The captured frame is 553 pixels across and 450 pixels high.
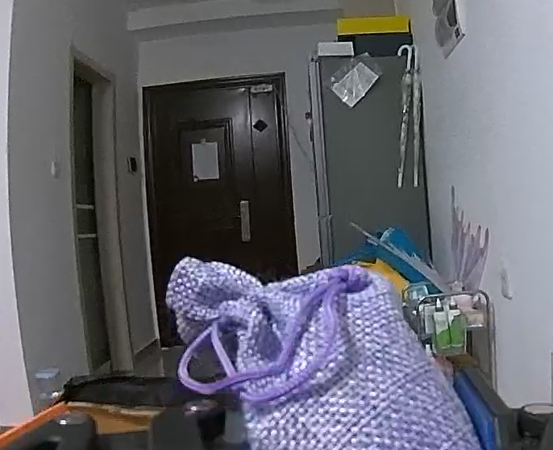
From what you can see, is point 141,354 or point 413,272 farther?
point 141,354

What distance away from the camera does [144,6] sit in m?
4.47

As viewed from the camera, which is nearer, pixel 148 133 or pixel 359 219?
pixel 359 219

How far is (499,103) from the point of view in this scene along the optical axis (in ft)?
5.51

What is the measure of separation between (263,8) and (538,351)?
3.73 m

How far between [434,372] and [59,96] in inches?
136.33

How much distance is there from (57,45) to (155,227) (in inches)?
76.07

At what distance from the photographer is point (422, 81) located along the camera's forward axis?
9.282ft

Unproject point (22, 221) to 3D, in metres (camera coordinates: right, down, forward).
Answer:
(-1.240, -0.023, 2.735)

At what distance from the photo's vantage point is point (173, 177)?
4799mm

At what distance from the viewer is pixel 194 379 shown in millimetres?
125

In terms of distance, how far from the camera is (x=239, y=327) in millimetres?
124

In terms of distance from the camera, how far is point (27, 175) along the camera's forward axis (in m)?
2.81

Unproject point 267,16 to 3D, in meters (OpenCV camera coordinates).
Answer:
(-0.108, -1.639, 4.561)

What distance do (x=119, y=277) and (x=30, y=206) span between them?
4.190ft

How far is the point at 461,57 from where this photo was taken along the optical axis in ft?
6.76

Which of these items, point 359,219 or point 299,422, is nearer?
point 299,422

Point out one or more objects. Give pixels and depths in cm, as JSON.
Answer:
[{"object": "lilac woven drawstring pouch", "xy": [355, 401], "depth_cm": 9.5}]
